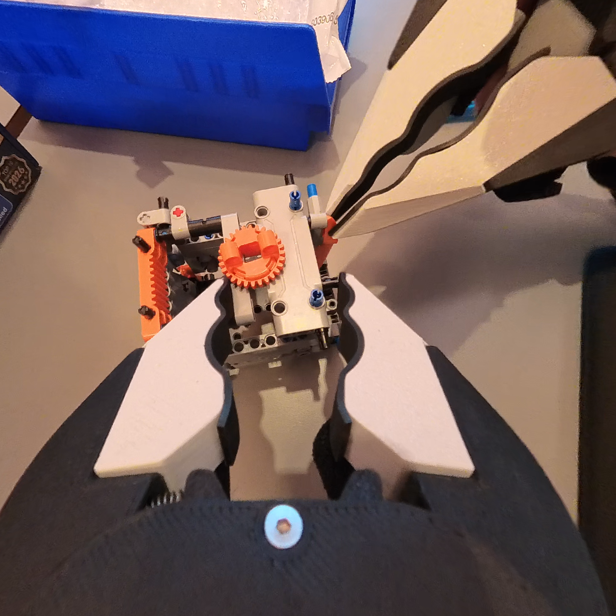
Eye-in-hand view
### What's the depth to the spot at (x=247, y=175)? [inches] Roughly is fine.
about 11 in

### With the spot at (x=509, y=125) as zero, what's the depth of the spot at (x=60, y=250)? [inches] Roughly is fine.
about 5 in

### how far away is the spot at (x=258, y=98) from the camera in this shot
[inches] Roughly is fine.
about 9 in

